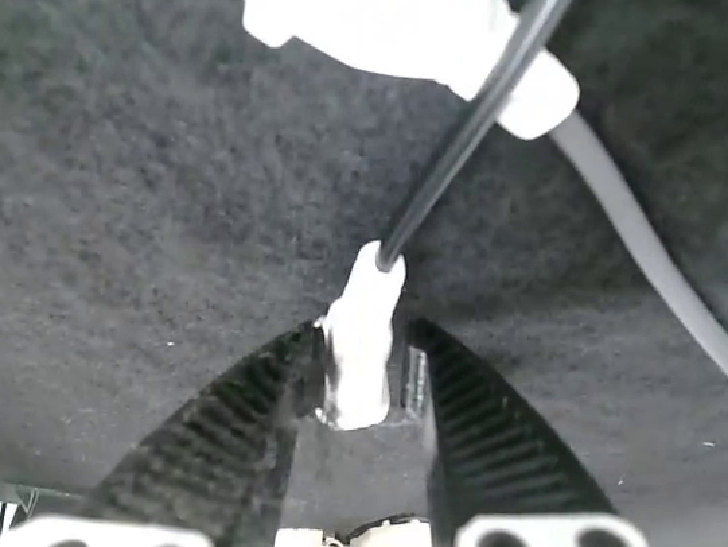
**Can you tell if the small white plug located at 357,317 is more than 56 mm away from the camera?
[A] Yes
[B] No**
A

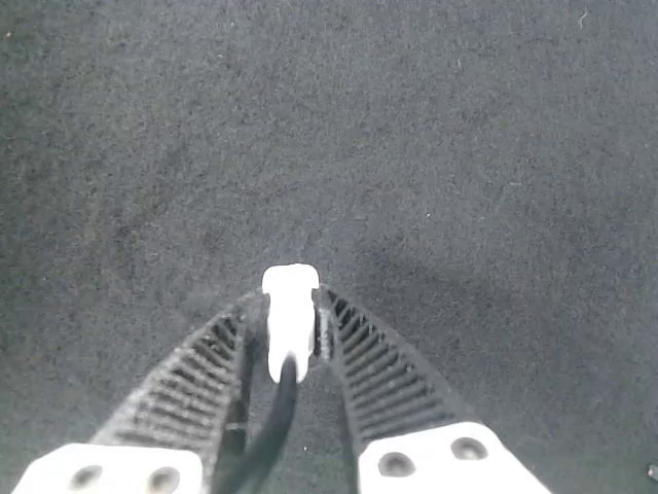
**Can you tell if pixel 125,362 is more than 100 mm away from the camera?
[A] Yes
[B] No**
A

